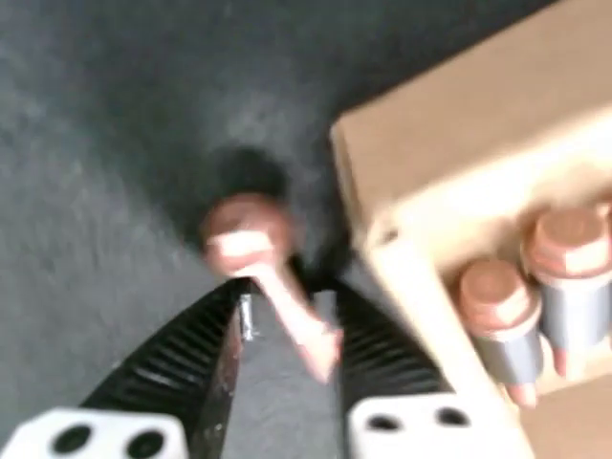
the depth at the point at (141, 221)?
A) 0.05 meters
B) 0.12 meters
C) 0.25 meters
B
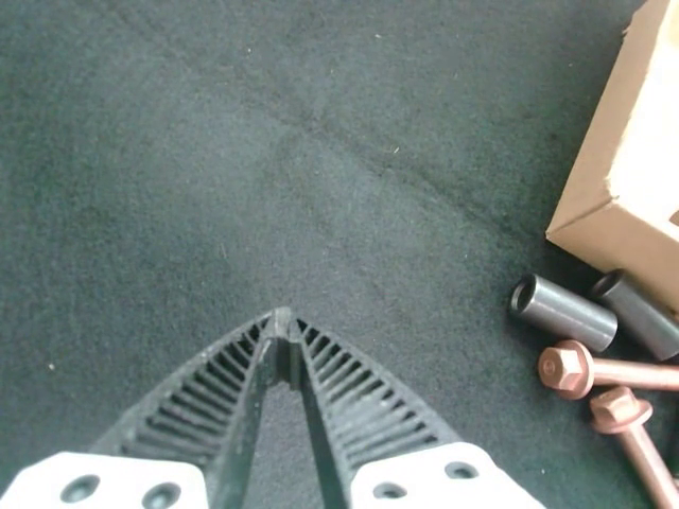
the depth at the point at (181, 107)?
A) 0.22 meters
B) 0.34 meters
C) 0.14 meters
A
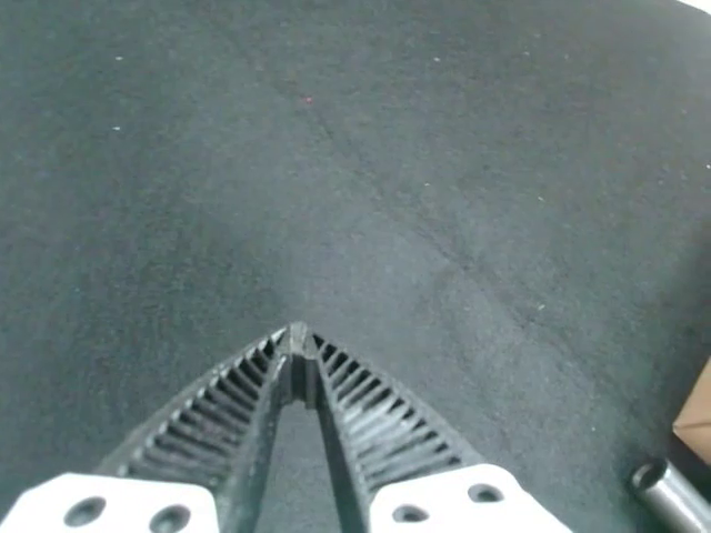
the depth at the point at (64, 492)?
A) 0.14 meters
B) 0.07 meters
C) 0.28 meters
B
